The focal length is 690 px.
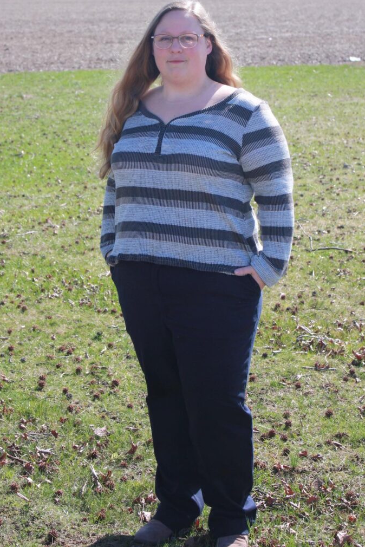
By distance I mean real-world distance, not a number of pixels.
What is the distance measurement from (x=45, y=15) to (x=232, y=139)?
51.9 m

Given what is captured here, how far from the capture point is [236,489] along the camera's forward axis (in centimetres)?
332

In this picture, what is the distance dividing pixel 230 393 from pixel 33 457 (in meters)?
1.66

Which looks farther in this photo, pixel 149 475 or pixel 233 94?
pixel 149 475

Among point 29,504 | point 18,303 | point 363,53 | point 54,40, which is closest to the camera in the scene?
point 29,504

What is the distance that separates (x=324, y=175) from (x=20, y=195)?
443 cm

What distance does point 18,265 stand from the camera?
7186mm

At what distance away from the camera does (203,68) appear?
3.11 m

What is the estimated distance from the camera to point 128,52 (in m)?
3.51

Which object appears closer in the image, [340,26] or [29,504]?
[29,504]

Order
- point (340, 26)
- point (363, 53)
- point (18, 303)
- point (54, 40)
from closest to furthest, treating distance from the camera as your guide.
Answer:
1. point (18, 303)
2. point (363, 53)
3. point (54, 40)
4. point (340, 26)

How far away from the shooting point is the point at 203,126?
296 centimetres

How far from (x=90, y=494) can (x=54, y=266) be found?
3.67m

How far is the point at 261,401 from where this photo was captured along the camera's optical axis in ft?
15.5

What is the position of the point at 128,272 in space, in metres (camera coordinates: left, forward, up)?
(0.25, 3.10, 0.00)

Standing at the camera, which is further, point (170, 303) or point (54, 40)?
point (54, 40)

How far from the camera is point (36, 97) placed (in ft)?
55.4

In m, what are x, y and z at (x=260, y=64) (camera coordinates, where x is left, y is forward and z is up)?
(-2.61, 22.91, 6.98)

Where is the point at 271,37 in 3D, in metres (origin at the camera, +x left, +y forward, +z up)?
(-4.16, 32.03, 11.02)

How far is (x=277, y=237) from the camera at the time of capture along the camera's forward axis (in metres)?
3.04

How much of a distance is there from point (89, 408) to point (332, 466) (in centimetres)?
168

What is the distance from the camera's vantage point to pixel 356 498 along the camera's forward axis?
3.70 meters

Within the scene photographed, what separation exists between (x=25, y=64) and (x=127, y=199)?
21700mm
